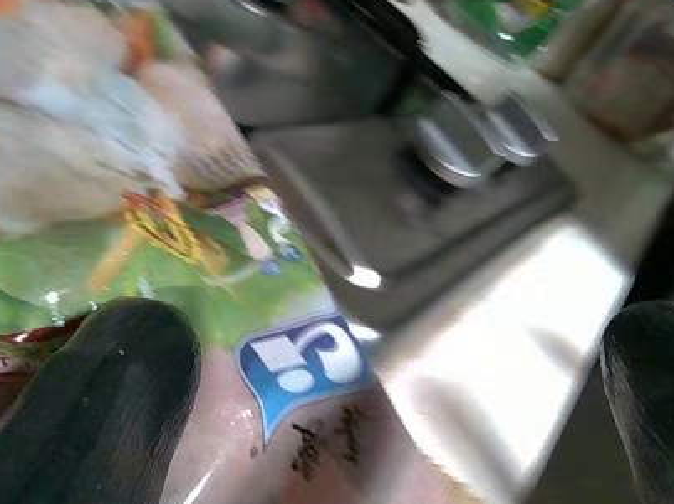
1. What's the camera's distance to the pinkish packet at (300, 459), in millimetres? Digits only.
112
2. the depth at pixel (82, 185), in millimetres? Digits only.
110
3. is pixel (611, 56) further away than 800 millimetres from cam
Nope.
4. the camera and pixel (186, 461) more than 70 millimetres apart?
Yep.
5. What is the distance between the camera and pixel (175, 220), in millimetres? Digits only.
118
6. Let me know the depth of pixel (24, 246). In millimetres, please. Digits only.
96
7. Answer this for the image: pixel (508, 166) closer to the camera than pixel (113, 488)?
Nope.
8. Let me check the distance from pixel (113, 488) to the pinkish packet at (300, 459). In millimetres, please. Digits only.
47
